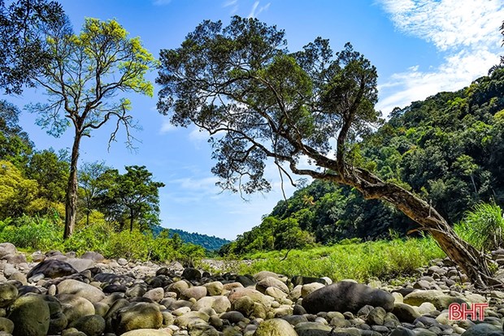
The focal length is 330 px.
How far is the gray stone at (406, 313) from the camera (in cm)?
382.4
